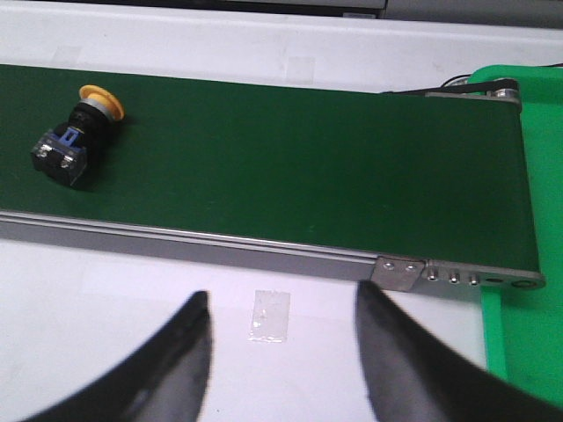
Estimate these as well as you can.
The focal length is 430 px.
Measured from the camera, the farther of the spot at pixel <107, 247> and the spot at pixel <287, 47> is the spot at pixel <287, 47>.
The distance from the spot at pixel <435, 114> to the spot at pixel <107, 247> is 311mm.
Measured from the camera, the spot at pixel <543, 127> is 430mm away.
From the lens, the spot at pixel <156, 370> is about 95mm away.
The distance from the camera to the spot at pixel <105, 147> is 363mm.
